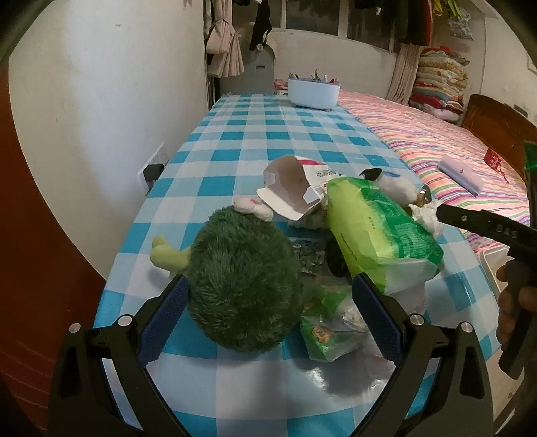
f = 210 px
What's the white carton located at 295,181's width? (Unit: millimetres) 69 mm
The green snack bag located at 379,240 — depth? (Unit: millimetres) 156 mm
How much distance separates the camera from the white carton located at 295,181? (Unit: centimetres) 21.0 cm
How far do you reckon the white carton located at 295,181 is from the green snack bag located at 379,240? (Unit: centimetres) 10.2 cm
